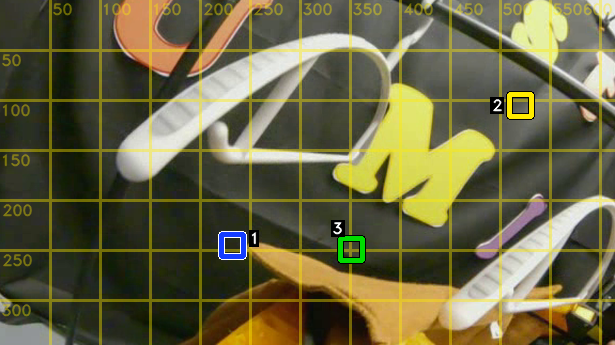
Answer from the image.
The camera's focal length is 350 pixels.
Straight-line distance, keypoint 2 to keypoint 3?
0.554 m.
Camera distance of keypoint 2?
0.680 m.
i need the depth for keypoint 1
0.705 m.
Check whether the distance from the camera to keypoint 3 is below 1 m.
Yep.
